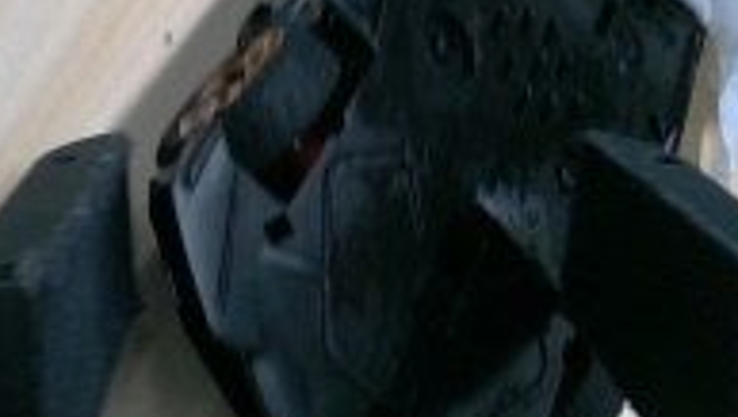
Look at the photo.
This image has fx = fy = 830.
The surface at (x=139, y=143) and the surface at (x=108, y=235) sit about 0.042 m from each other.
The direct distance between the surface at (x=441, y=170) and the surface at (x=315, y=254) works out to 0.020 m.
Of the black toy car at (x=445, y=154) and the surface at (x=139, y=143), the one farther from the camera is the surface at (x=139, y=143).
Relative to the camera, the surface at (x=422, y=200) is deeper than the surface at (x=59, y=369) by 0.022 m.
